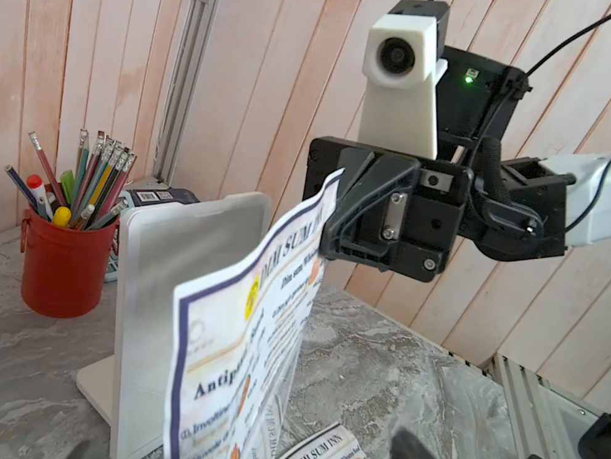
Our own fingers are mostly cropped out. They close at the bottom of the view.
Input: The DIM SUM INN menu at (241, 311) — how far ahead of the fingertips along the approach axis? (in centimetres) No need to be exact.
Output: 4cm ahead.
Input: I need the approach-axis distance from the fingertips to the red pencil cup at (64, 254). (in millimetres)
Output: About 309mm along the axis.
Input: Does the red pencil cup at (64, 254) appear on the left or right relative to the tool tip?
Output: It's left for the red pencil cup at (64, 254).
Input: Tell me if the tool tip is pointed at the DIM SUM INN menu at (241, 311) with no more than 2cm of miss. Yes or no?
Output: yes
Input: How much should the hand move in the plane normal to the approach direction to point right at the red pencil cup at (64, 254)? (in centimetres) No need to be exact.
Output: Move the gripper 19cm to the left and 14cm down.
